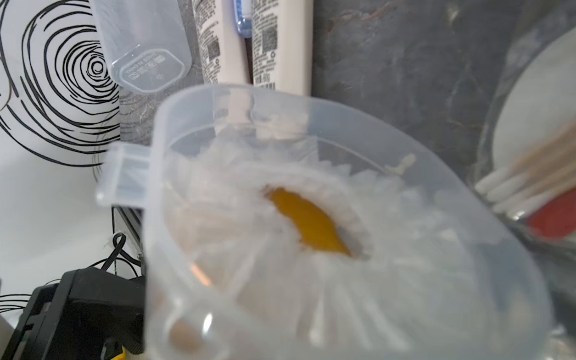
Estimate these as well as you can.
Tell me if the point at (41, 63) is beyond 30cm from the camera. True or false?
True

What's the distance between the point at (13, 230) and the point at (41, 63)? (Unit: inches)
Close to 11.3in.

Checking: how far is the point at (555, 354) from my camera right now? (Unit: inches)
Roughly 4.5in from the viewpoint.

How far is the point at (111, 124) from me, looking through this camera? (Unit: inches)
About 21.2in from the camera.

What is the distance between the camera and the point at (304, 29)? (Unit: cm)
The depth is 15.9cm.

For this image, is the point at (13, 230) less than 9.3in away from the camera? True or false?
False

